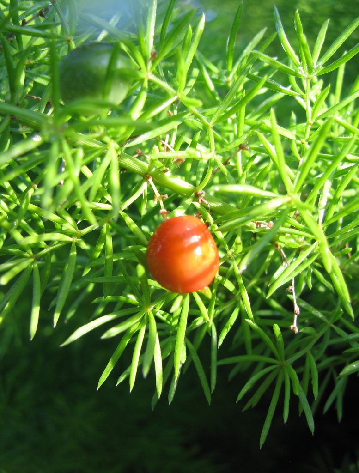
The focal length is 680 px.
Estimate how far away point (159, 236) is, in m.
0.09
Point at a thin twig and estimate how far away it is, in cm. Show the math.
Pixel: (293, 291)
Opposite edges: (278, 245), (298, 331)
Size in the image = sqrt((298 - 278)**2 + (331 - 245)**2) = 88 px
Physical size ~ 1.3 cm
Distance = focal length * physical size / size in the image = 680 * 1.3 / 88 = 10.0 cm
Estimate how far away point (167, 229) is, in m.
0.09
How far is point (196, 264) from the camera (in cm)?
8.4
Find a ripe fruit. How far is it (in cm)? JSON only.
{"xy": [183, 255], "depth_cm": 8.4}
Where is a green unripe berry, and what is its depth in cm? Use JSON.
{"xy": [94, 74], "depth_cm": 8.1}
